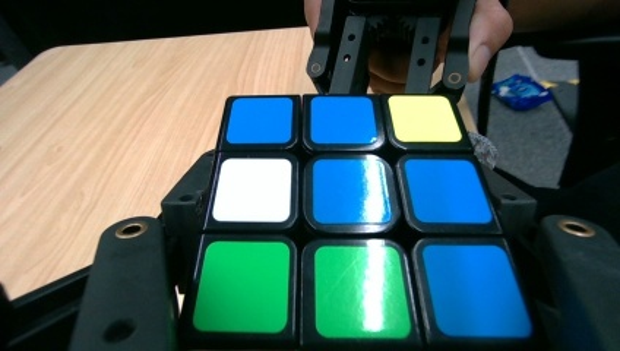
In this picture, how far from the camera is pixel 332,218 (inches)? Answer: About 3 inches from the camera.
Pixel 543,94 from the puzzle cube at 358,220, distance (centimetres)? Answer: Just about 163 centimetres.
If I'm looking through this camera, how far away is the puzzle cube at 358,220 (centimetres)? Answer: Somewhere near 7 centimetres.
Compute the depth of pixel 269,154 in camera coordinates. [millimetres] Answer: The camera is 79 millimetres from pixel 269,154.
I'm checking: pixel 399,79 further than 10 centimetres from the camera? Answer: Yep
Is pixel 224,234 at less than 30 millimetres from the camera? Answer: Nope
